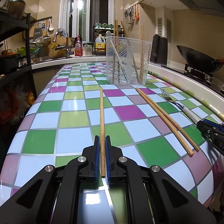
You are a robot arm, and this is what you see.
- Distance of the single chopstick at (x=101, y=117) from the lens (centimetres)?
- 17.9 cm
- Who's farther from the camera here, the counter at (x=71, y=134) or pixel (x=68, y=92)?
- pixel (x=68, y=92)
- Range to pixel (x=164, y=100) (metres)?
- 0.259 m
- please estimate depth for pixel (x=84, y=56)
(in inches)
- 46.0 in
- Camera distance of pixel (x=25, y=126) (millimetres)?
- 134 mm
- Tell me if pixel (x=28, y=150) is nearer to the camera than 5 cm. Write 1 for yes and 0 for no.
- 0
